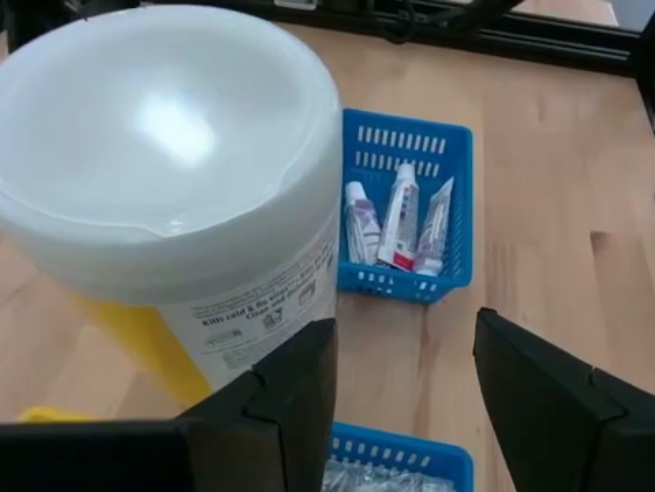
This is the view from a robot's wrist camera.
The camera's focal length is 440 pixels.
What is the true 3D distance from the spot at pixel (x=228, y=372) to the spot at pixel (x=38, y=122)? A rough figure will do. Around 105 millimeters
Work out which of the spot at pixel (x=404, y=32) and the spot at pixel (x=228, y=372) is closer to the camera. The spot at pixel (x=228, y=372)
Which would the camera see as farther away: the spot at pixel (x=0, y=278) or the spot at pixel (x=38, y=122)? The spot at pixel (x=0, y=278)
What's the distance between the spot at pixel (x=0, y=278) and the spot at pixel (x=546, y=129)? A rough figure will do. Around 499 millimeters
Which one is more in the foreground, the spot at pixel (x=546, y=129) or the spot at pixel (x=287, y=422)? The spot at pixel (x=287, y=422)
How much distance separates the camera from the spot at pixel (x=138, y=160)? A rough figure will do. Around 121 millimeters
